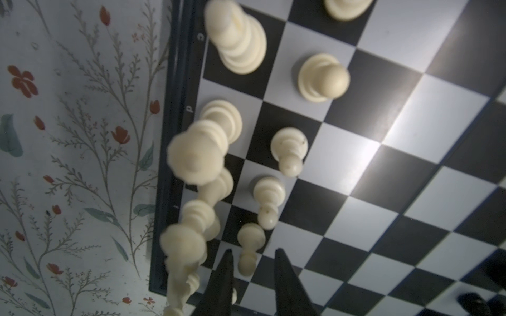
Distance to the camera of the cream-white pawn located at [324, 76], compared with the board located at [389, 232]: closer.
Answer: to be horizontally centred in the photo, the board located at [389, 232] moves left.
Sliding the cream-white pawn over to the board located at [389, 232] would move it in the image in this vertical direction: down.
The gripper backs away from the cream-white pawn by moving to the left.
